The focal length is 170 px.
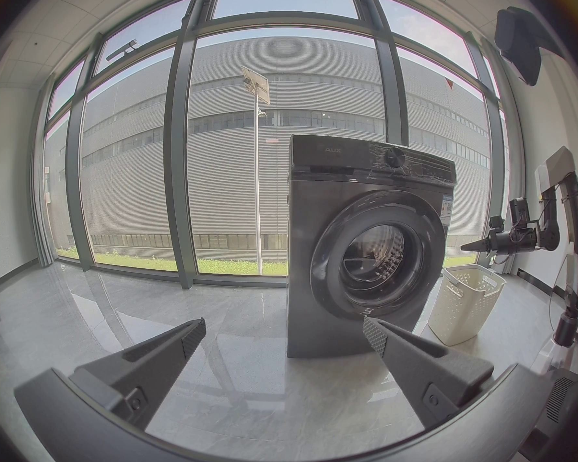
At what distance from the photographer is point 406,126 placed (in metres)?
0.836

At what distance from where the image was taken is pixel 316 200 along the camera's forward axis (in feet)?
1.445

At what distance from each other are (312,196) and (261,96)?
2.963 ft

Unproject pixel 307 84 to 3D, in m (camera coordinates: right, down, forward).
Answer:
(0.134, -0.966, 0.894)

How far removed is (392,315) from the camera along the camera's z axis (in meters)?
0.556

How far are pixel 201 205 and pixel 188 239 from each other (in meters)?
0.260

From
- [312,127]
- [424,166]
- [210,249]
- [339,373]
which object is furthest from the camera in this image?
[210,249]

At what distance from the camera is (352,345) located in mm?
589

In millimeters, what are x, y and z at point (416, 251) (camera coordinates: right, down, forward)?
(435, 67, 496)

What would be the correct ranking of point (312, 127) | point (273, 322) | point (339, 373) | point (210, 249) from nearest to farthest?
1. point (339, 373)
2. point (273, 322)
3. point (312, 127)
4. point (210, 249)

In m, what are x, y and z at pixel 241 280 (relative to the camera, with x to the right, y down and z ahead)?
(-0.338, 0.358, 1.150)

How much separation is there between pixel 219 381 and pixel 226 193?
1033mm

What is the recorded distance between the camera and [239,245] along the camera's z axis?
3.781 ft

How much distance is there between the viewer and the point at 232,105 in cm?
91.8

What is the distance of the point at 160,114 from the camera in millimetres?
864

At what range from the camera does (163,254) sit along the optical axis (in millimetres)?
1161

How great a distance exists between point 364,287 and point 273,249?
2.267 feet

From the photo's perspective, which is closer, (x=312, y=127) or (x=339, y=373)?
(x=339, y=373)

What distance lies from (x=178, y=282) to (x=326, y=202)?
1289mm

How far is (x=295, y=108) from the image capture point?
3.078ft

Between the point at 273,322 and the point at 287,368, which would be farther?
the point at 273,322

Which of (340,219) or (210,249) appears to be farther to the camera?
(210,249)

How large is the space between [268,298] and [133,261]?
4.319 feet
